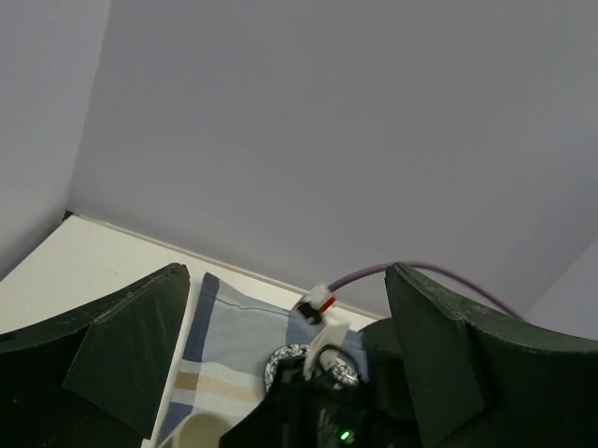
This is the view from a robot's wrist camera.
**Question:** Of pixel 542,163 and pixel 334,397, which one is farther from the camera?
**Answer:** That would be pixel 542,163.

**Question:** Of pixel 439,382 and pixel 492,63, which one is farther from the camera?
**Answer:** That would be pixel 492,63.

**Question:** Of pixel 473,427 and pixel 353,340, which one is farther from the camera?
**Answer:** That would be pixel 353,340.

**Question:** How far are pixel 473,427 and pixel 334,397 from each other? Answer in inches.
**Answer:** Approximately 9.7 inches.

